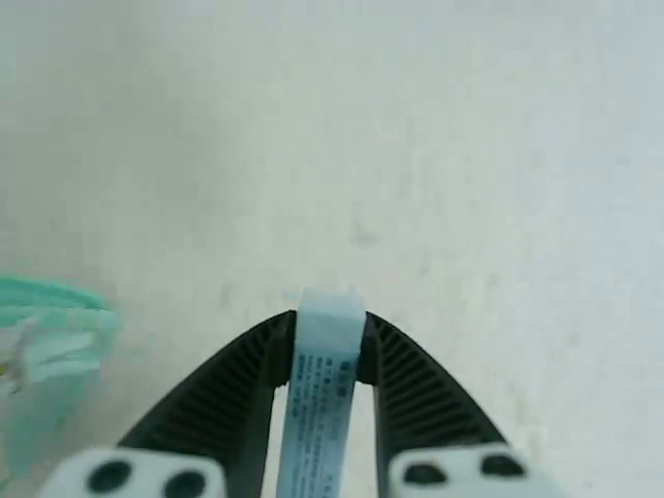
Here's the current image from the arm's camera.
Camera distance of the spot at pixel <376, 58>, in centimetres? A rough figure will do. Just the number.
25
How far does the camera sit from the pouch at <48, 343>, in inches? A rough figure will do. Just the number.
10
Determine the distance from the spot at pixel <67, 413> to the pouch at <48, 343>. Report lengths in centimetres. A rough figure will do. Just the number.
4
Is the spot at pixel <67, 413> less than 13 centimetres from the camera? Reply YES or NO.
NO
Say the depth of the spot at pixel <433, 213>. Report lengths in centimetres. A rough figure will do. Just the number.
26
